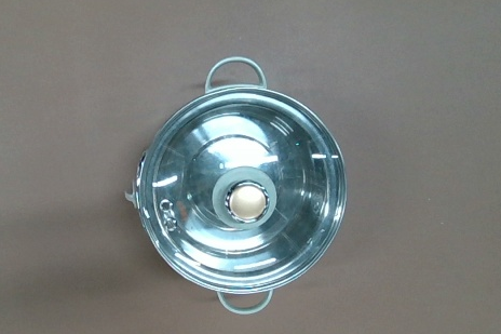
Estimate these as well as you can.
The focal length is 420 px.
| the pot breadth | 9.6 inches |
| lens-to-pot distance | 17.3 inches |
